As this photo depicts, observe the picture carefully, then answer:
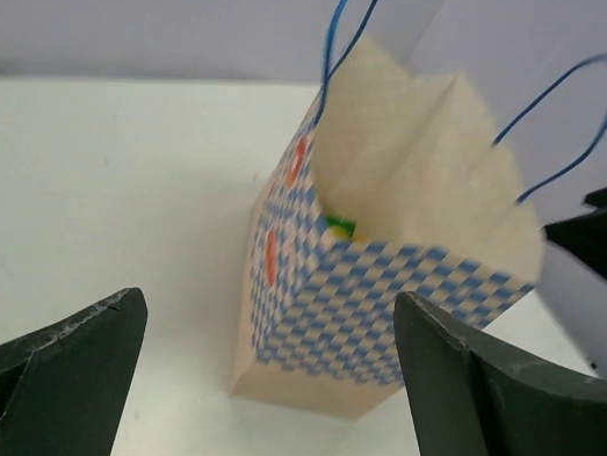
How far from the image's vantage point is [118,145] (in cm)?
60.3

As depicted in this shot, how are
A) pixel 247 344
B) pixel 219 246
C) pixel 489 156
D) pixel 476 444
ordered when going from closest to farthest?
pixel 476 444 → pixel 489 156 → pixel 247 344 → pixel 219 246

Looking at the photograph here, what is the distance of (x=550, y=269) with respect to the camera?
2.603 feet

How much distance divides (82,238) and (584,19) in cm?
77.1

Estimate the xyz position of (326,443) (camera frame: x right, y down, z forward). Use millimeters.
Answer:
(24, 227, 468)

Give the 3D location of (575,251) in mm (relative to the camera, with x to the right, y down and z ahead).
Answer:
(244, 21, 418)

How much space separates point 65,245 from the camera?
0.49 metres

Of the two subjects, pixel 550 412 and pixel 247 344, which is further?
pixel 247 344

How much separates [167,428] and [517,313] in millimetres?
549

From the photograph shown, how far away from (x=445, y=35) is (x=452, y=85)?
52.6cm

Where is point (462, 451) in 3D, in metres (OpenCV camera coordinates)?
(0.032, 0.046, 0.092)

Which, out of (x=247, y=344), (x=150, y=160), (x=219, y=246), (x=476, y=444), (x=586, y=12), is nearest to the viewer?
(x=476, y=444)

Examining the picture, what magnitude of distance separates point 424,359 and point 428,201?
1.245ft

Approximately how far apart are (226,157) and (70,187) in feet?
0.73

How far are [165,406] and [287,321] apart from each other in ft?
0.57

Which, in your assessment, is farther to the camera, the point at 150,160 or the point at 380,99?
the point at 150,160

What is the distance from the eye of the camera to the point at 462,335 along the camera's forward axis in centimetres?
10.2

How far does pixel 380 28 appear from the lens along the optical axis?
877mm

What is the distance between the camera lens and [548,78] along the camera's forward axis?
76.0 cm

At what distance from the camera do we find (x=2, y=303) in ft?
1.40

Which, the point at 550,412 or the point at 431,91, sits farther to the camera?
the point at 431,91

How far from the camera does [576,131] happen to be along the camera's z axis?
73.6 cm

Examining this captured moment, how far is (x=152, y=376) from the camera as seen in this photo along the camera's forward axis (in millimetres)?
440
